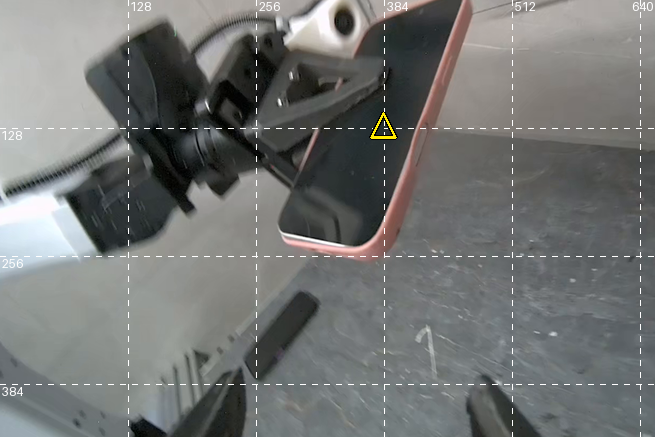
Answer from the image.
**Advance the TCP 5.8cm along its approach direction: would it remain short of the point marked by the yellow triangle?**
Yes.

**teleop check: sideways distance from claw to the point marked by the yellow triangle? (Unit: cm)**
Right 1.5cm.

